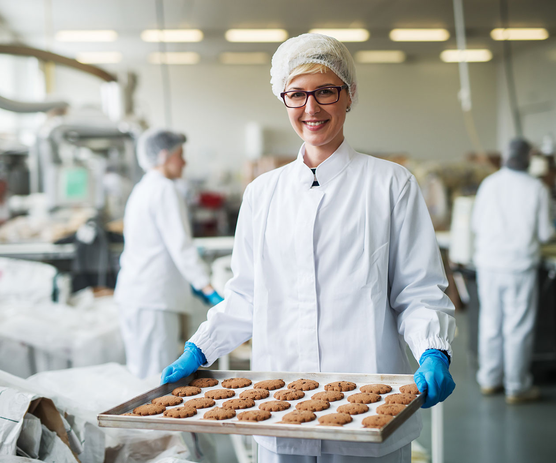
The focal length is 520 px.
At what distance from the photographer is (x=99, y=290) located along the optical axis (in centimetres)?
368

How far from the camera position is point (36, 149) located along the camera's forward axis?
4973mm

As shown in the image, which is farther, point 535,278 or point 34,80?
point 34,80

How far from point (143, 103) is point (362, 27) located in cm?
388

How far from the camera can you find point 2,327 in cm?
251

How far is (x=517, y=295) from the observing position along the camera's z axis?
10.6ft

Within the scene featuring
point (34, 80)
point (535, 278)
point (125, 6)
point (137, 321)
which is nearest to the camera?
point (137, 321)

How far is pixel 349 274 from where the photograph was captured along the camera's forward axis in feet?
3.75

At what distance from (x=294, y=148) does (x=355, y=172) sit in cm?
972

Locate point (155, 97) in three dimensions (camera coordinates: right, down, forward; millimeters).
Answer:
(-2489, -2731, 10508)

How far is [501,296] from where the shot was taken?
3324 millimetres

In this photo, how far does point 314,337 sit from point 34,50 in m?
1.95

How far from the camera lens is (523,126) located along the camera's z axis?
985cm

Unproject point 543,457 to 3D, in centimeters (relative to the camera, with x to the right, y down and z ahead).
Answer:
(127, 108, 248)

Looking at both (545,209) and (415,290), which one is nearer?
(415,290)

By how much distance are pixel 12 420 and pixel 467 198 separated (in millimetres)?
4759

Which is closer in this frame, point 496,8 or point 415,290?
point 415,290

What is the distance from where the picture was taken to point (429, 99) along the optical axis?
10648mm

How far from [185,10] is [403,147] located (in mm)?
5164

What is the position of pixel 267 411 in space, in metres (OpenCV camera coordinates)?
(-0.02, 0.36, 1.04)

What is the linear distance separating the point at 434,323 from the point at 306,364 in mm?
303

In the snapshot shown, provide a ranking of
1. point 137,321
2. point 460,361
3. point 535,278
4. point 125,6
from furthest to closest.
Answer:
point 125,6, point 460,361, point 535,278, point 137,321

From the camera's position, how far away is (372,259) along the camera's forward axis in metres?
1.14
